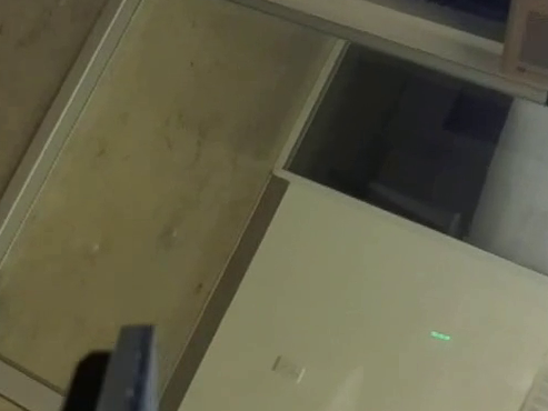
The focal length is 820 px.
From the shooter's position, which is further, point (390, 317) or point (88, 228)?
point (390, 317)

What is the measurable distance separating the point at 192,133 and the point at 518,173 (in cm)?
145.8

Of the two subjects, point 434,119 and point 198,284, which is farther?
point 434,119

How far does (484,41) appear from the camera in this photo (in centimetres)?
179.4

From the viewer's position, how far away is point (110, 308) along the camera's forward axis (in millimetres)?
2477

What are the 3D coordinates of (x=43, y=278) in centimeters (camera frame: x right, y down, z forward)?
(-60.6, 19.2, 210.8)

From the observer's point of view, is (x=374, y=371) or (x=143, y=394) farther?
(x=374, y=371)

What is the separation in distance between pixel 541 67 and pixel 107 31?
3.235 feet

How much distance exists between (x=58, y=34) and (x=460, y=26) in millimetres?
880

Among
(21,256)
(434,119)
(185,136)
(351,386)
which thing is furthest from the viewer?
(434,119)

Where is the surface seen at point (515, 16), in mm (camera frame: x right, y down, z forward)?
(434, -340, 1540)

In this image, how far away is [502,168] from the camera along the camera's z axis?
11.092ft

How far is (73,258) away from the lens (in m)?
2.206

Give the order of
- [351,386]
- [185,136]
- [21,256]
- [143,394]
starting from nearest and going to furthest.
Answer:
[143,394], [21,256], [185,136], [351,386]

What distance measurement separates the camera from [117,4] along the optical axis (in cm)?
197.8

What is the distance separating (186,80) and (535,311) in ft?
5.096

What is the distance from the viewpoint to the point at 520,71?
172.7cm

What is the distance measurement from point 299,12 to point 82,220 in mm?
783

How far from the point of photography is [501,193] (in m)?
3.340

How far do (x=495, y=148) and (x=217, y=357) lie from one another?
1.417m

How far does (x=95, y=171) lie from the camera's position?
7.081ft

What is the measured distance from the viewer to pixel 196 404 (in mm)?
3109

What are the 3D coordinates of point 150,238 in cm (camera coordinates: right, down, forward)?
(-39.1, 10.5, 256.0)
